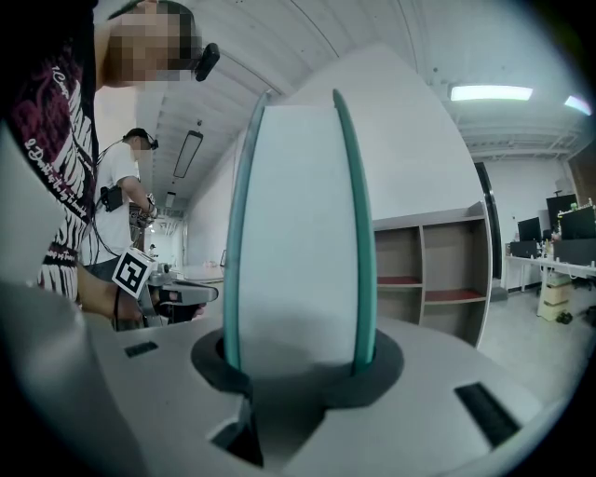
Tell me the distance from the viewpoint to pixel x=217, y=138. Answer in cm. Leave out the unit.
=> 167.7
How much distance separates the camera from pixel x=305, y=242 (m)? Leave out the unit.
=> 0.064
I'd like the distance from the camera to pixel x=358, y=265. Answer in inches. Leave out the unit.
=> 2.4
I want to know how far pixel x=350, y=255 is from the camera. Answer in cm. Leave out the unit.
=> 6.3
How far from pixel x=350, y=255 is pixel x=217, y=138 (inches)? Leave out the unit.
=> 98.4
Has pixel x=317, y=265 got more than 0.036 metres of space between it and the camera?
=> Yep
